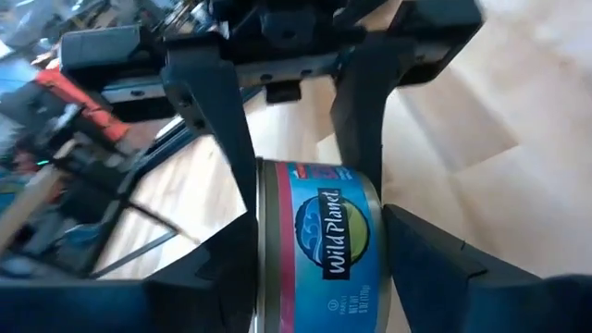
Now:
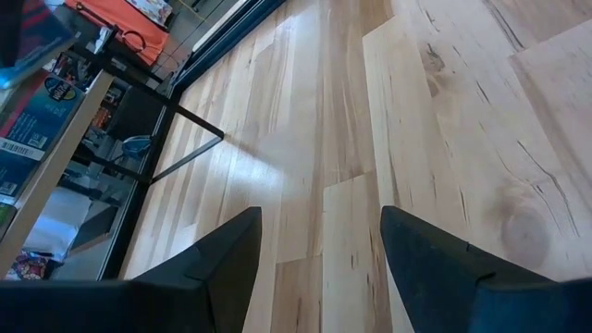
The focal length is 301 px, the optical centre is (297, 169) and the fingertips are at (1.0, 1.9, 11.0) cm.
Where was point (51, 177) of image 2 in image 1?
out of view
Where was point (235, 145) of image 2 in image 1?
[189, 241]
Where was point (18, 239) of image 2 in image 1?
out of view
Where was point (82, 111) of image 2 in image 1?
[25, 201]
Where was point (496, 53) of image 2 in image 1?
[436, 173]
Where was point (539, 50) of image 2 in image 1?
[470, 174]
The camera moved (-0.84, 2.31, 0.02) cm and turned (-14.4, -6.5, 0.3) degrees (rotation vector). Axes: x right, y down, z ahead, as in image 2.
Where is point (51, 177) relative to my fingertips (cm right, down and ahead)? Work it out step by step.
Match in image 1: out of view, so can't triangulate
Depth ≈ 23.2 cm
Right of the camera ≈ -19.3 cm
Down from the camera ≈ 0.6 cm
Offset = (right, down, depth) − fingertips = (-19.3, 0.6, 23.2) − (1.0, 1.9, 11.0) = (-20.3, -1.3, 12.2) cm
Between the fingers? no
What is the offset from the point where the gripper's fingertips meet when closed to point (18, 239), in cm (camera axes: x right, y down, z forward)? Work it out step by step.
Match in image 1: out of view, so can't triangulate
Depth ≈ 20.6 cm
Right of the camera ≈ -19.4 cm
Down from the camera ≈ 4.9 cm
Offset = (right, down, depth) − fingertips = (-19.4, 4.9, 20.6) − (1.0, 1.9, 11.0) = (-20.4, 3.0, 9.6) cm
Between the fingers? no
